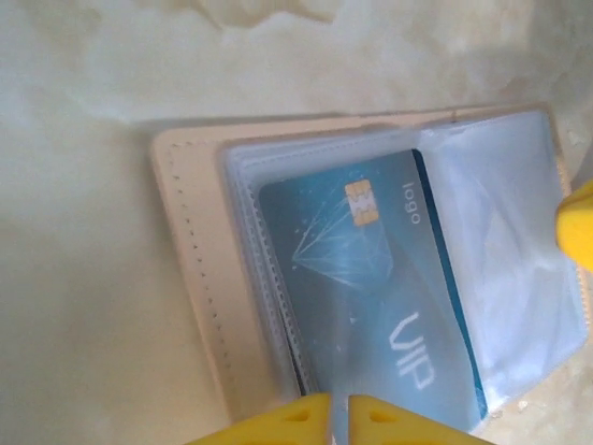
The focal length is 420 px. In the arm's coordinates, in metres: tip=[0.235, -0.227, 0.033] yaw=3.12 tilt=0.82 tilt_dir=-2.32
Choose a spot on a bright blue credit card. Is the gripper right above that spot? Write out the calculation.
Bright blue credit card: pixel (373, 311)
Going straight down, the gripper lands at: (299, 402)
Gap right in the image: about 0.018 m
Gap up in the image: about 0.022 m
Image right, in the arm's axes = (cos(yaw), sin(yaw)) = (cos(3.12), sin(3.12)) = (-1.000, 0.022)
Image up, in the arm's axes = (-sin(yaw), cos(yaw)) = (-0.022, -1.000)
Move = gap right * image right + gap up * image up = 0.018 * (-1.000, 0.022) + 0.022 * (-0.022, -1.000) = (-0.018, -0.022) m
New position = tip + move = (0.235, -0.227) + (-0.018, -0.022) = (0.217, -0.249) m
Length of the move = sqrt((-0.018)^2 + (-0.022)^2) = 0.028 m
Lined up (within 0.02 m)? 0.028 >= 0.02, so no
